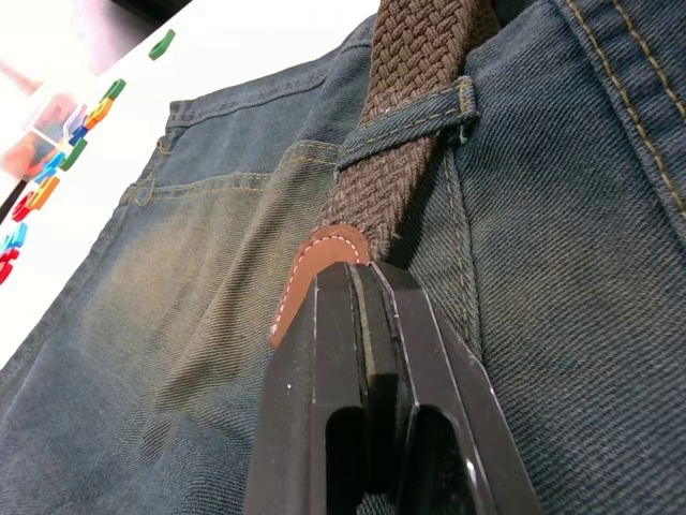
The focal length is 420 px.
<question>Along the viewing direction, how far away is the spot at pixel x=385, y=443?</question>
<answer>2.5 in</answer>
<question>Which is nearest the camera out of the spot at pixel x=193, y=309 and the spot at pixel x=108, y=129?</question>
<answer>the spot at pixel x=193, y=309</answer>
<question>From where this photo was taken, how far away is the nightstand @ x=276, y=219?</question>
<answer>nightstand not visible</answer>
<question>Do you have the denim shorts in sight?</question>
<answer>yes</answer>
